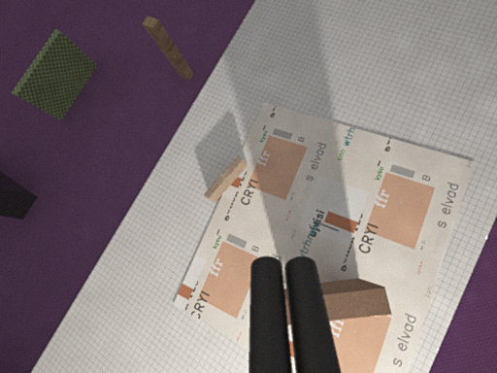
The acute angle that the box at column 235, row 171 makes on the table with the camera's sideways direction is 48°.
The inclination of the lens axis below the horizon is 71°.
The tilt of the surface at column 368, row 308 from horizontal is 0°.
